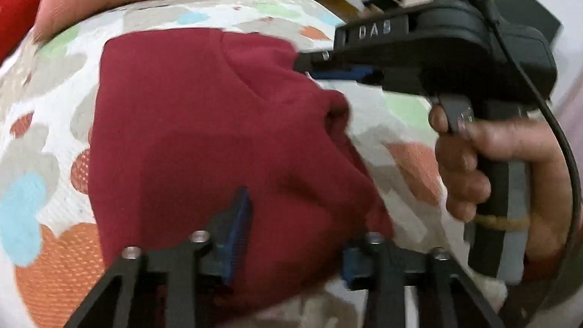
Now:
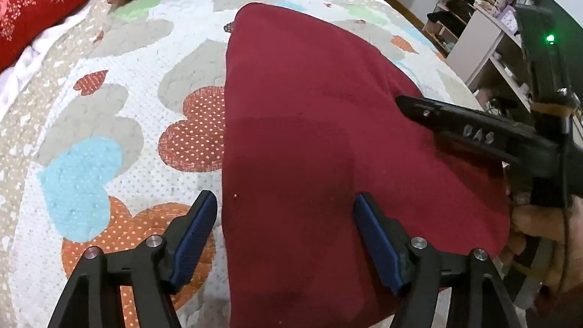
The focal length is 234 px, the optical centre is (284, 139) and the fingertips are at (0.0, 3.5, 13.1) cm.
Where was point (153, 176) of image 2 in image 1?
[68, 202]
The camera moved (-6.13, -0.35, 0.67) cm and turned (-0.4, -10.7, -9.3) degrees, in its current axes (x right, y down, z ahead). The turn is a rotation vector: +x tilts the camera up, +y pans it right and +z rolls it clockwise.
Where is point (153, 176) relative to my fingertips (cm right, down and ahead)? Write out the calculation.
In image 1: (68, 202)
Lens distortion: too large to triangulate
Estimated depth ≈ 14.4 cm
Right of the camera ≈ -9.2 cm
Down from the camera ≈ 2.6 cm
Offset = (right, down, depth) − fingertips = (-9.2, 2.6, 14.4) − (0.0, 3.5, 13.1) = (-9.2, -0.9, 1.3) cm
If I closed now, would that point be between the fingertips? no
